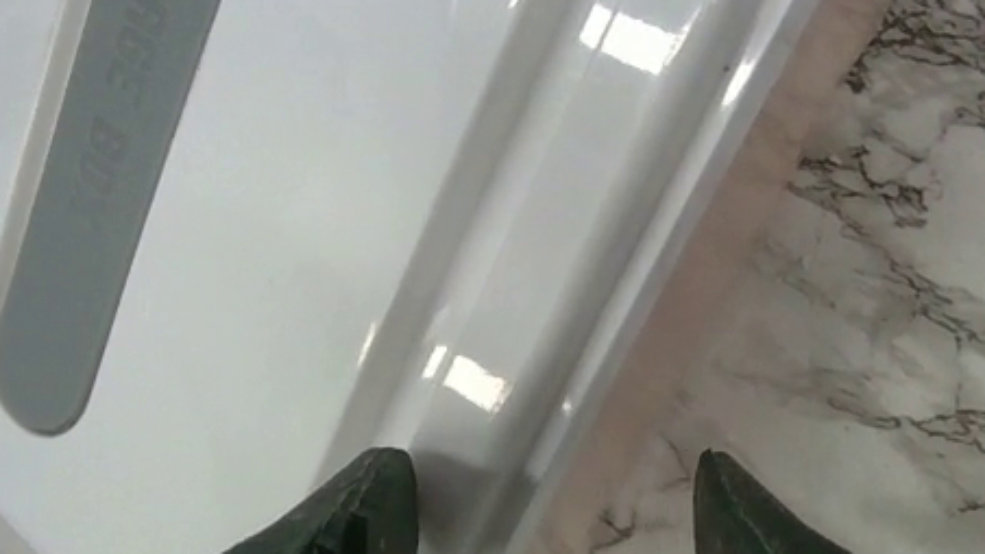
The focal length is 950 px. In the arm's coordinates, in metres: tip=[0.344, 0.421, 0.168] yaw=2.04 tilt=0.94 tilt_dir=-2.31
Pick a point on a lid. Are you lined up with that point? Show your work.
Lid: pixel (269, 151)
Where the gripper would land if lowered straight down: (553, 472)
Error right in the picture ≈ -0.047 m
Error up in the picture ≈ 0.053 m
Picture right, in the arm's axes = (cos(yaw), sin(yaw)) = (cos(2.04), sin(2.04)) = (-0.452, 0.892)
Picture up, in the arm's axes = (-sin(yaw), cos(yaw)) = (-0.892, -0.452)
Move = error right × picture right + error up × picture up = -0.047 × (-0.452, 0.892) + 0.053 × (-0.892, -0.452) = (-0.026, -0.066) m
Goal = tip + move = (0.344, 0.421) + (-0.026, -0.066) = (0.318, 0.355) m
Distance to move = √((-0.026)² + (-0.066)²) = 0.071 m
Lined up (within 0.02 m)? 0.071 ≥ 0.02, so no
